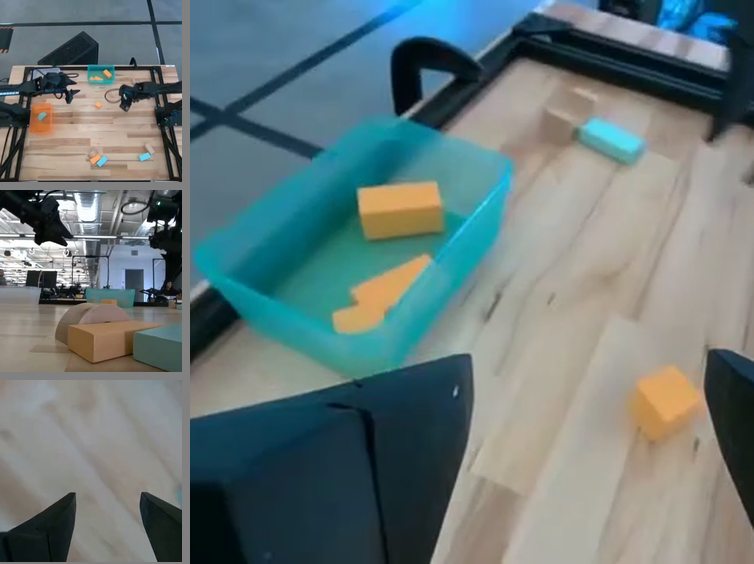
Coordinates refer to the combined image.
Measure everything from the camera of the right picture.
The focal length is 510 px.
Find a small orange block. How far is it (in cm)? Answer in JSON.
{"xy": [665, 398], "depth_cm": 30.3}
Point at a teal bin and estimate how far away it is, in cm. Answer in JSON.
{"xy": [350, 236], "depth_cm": 39.7}
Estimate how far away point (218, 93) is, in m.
1.932
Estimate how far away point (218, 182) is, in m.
1.620
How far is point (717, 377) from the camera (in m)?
0.100
